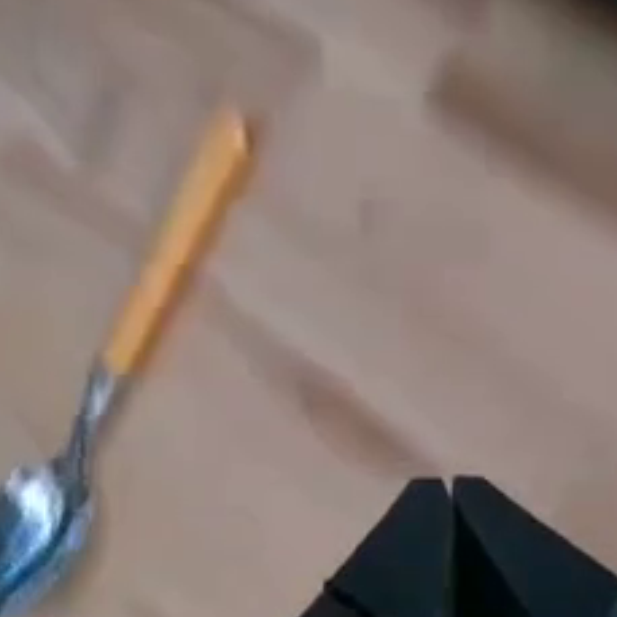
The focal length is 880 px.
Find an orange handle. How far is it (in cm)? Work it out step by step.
Position in the image: (214, 176)
Edge pixels: (116, 375), (243, 119)
Apparent size = √((243 − 116)² + (375 − 119)²) = 286 px
Real size ≈ 10.3 cm
Distance = focal length × real size ÷ apparent size = 880 × 10.3 ÷ 286 = 31.7 cm
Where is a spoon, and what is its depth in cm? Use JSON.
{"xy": [22, 548], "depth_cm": 30.7}
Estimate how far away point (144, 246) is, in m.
0.321
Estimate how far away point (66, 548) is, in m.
0.309
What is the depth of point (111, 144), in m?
0.331
